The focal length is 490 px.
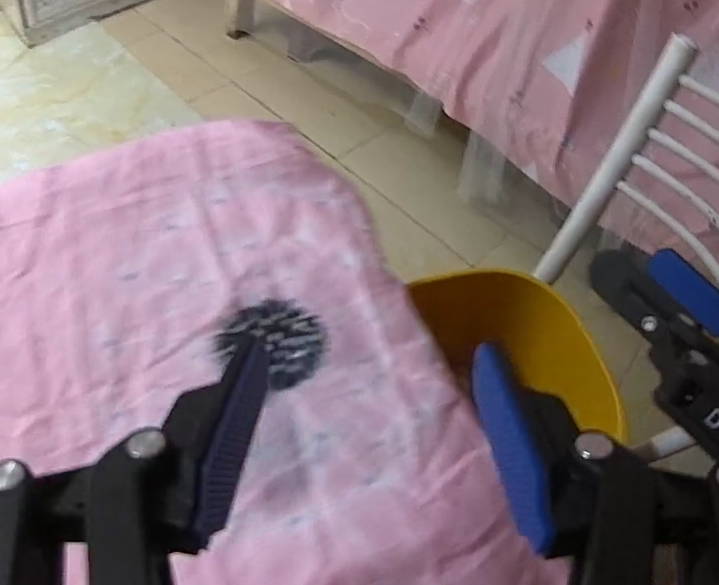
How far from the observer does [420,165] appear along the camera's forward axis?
4.720ft

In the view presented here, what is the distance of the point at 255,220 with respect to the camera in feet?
0.90

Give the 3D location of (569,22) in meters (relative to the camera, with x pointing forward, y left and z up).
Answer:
(0.927, -0.482, 0.604)

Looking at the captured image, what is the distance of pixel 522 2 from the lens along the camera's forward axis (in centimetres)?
98.1

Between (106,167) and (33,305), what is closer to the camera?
(33,305)

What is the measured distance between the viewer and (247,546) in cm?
18.1

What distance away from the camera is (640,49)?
34.66 inches

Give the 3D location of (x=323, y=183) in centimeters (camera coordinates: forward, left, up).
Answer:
(29.7, 2.2, 6.7)

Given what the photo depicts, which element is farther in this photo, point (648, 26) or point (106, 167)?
point (648, 26)

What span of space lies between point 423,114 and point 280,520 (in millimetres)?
1266

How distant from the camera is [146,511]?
2.62 inches

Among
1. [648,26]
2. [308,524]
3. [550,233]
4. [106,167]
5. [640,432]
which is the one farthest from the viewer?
[550,233]

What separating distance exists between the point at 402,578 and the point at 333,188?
0.22 meters

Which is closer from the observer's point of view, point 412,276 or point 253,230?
point 253,230

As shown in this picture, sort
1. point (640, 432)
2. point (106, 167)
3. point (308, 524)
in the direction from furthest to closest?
point (640, 432) > point (106, 167) > point (308, 524)

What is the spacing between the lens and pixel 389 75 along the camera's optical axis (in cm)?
154.8

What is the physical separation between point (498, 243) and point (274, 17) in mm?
1243

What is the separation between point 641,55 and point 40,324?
3.871ft

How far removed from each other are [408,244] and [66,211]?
1.06 meters

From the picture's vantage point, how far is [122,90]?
1.43 metres

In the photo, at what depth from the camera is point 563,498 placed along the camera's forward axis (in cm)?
7.4

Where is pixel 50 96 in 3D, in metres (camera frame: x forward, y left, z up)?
(1.367, 1.079, 0.642)

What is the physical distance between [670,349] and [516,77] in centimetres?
110.4
